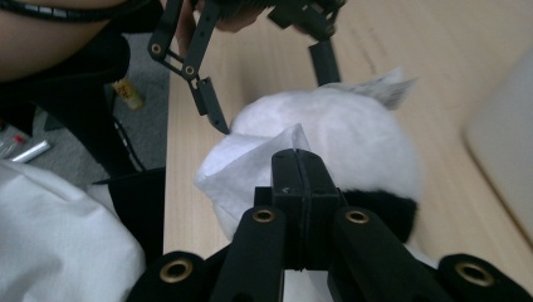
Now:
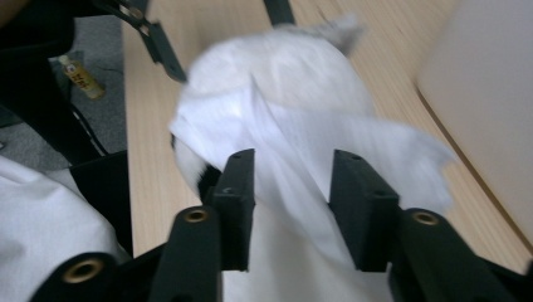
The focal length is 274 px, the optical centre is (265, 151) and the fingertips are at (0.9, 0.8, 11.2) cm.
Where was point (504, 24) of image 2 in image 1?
out of view
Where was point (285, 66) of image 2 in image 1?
[334, 130]
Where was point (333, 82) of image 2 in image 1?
[381, 148]
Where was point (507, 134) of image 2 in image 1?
out of view
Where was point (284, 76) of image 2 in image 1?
[332, 142]
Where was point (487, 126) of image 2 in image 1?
out of view
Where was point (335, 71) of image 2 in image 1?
[383, 135]
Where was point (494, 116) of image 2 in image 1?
out of view
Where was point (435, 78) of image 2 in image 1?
[487, 134]
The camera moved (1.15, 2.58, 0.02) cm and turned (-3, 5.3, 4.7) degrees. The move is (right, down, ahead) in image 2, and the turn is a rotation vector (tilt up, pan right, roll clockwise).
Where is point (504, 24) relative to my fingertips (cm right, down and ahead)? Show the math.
Same point in image 1: out of view, so can't triangulate
Depth ≈ 18.0 cm
Right of the camera = (x - centre x) × depth / focal length = (504 - 265) × 18.0 / 274 = 15.7 cm
Down from the camera = (y - centre y) × depth / focal length = (24 - 151) × 18.0 / 274 = -8.3 cm
Offset = (right, down, depth) - fingertips = (15.7, -8.3, 18.0) - (0.9, 0.8, 11.2) = (14.8, -9.1, 6.8) cm
Between the fingers? no
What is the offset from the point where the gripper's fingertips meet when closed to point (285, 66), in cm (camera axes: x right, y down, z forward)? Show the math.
Same point in image 1: (334, 130)
Lens distortion: small
Without the rotation = (334, 130) rotated by (3, -5.3, -4.7) degrees = (305, 112)
Disparity in y = 112 - 66 = 46 px
Pixels from centre = 112 - 151 = -39 px
Depth = (focal length × move down - pixels from centre × move ahead) / disparity = (274 × 2.58 - (-39) × 0.02) / 46 = (706.92 - (-0.78)) / 46 = 707.7 / 46 = 15.4 cm
Right of the camera = (x - centre x) × depth / focal length = (285 - 265) × 15.4 / 274 = 1.1 cm
Down from the camera = (y - centre y) × depth / focal length = (66 - 151) × 15.4 / 274 = -4.8 cm
Offset = (right, down, depth) - fingertips = (1.1, -4.8, 15.4) - (0.9, 0.8, 11.2) = (0.2, -5.6, 4.2) cm
Between the fingers? no
